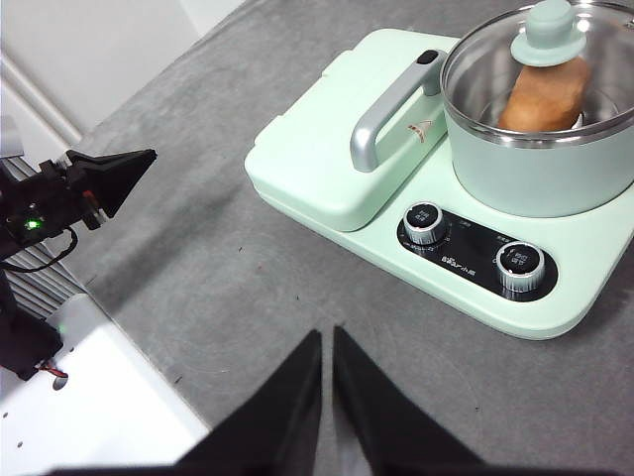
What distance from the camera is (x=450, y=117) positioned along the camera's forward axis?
1.171ft

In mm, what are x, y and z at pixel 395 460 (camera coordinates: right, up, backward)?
(10, -33, -67)

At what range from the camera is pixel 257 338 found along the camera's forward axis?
453 millimetres

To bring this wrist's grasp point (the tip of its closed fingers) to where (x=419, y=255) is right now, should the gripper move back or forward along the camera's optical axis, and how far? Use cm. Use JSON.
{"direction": "forward", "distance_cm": 26.0}

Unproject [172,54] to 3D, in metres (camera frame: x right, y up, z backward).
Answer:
(-0.530, 0.636, -1.564)

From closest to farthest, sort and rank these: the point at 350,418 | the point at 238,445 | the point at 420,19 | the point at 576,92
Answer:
the point at 238,445
the point at 350,418
the point at 576,92
the point at 420,19

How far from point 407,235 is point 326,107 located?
0.187m

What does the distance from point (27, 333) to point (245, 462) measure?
1.776ft

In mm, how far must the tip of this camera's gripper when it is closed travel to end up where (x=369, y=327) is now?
304

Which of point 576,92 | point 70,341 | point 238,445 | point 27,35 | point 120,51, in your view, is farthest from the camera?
point 120,51

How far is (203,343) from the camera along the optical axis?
47.1cm

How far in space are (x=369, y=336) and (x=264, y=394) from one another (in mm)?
339

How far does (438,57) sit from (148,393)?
0.436 meters

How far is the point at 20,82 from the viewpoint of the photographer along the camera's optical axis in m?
1.307

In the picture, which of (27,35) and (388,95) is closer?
(388,95)

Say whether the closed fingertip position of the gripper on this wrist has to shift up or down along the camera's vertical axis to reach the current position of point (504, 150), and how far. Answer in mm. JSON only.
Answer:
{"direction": "up", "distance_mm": 92}

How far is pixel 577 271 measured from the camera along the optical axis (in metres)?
0.333

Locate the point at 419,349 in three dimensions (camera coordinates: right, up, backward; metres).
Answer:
(0.083, -0.099, -0.393)

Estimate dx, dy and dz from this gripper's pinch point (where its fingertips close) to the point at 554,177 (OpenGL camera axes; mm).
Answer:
(166, 73, -203)

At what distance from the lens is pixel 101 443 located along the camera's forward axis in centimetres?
43.8

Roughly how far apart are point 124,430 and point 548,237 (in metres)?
0.426

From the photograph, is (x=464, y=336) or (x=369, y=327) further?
(x=369, y=327)

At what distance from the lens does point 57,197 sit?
1.384 ft

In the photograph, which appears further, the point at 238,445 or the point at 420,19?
the point at 420,19

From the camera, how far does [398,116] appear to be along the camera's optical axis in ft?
1.399

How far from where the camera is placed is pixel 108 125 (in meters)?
0.823

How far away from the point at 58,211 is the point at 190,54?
575mm
